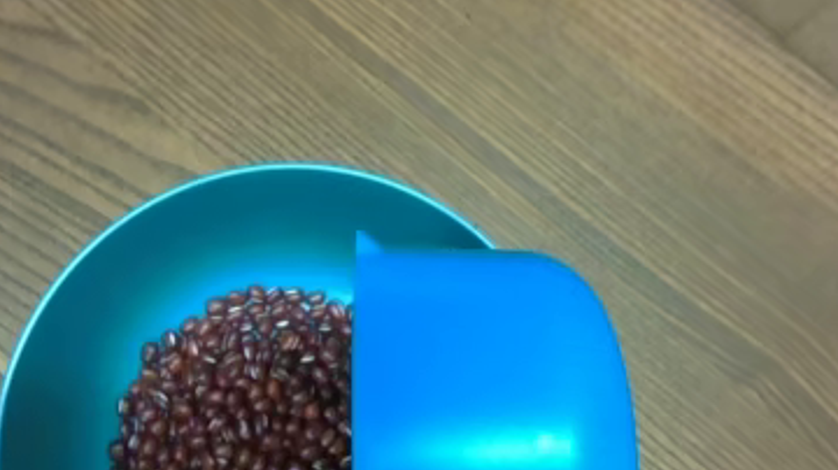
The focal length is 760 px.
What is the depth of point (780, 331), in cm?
36.4
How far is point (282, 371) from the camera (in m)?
0.264
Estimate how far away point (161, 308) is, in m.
0.262
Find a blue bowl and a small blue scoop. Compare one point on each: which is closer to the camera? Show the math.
Blue bowl: at (257, 224), depth ≈ 25.0 cm
Small blue scoop: at (494, 440), depth ≈ 11.7 cm
Compare the depths: 11.7 < 25.0
Answer: small blue scoop
